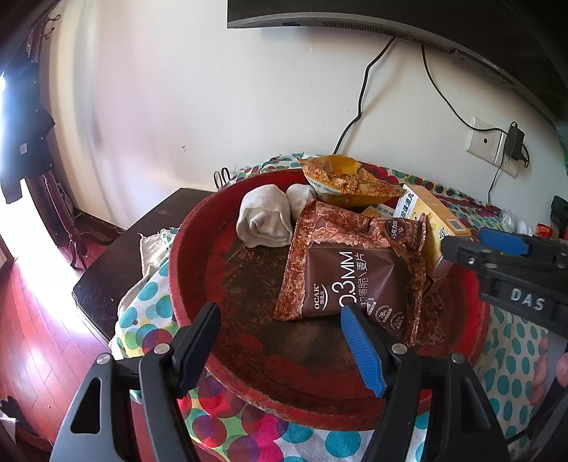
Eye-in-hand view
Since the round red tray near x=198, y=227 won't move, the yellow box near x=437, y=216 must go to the left in the image to meet it.
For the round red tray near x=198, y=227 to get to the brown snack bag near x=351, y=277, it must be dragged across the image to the right.
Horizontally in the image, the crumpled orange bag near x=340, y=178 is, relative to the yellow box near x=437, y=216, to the left.
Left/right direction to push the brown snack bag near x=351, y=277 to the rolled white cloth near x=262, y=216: left.
